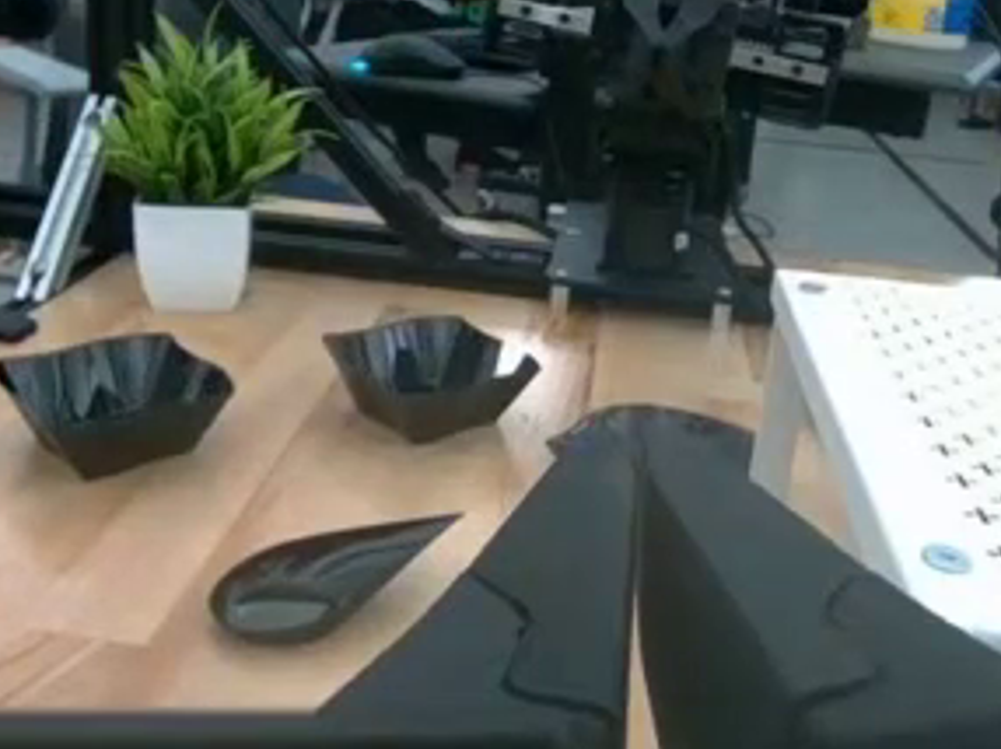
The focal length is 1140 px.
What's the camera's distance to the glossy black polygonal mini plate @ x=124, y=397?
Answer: That's 50.0 cm.
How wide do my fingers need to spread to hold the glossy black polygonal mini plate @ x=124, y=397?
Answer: I'd estimate 8.6 cm.
